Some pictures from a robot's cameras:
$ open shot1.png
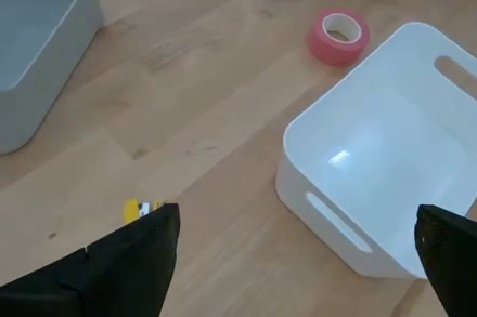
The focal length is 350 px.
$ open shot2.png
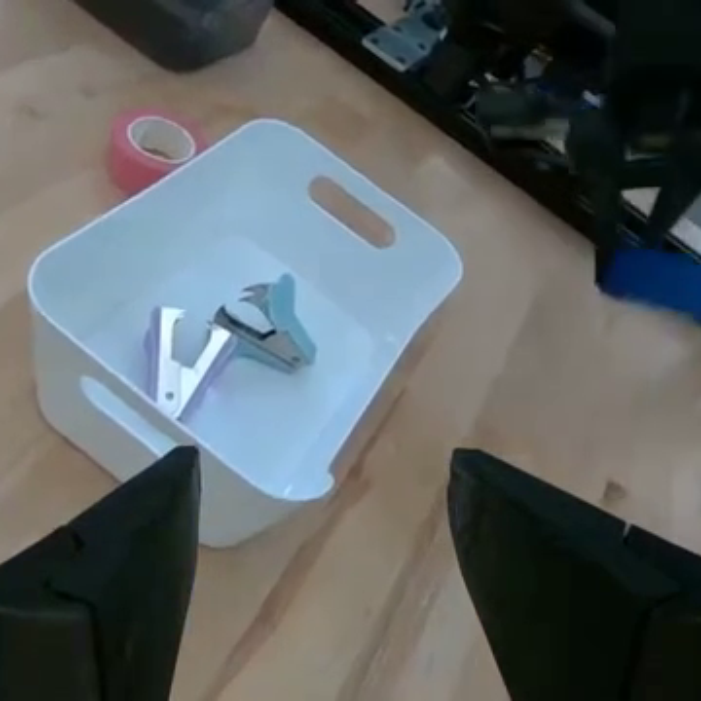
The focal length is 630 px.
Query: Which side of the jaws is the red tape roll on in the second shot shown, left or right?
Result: Left
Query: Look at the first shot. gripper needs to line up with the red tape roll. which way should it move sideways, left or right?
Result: Right
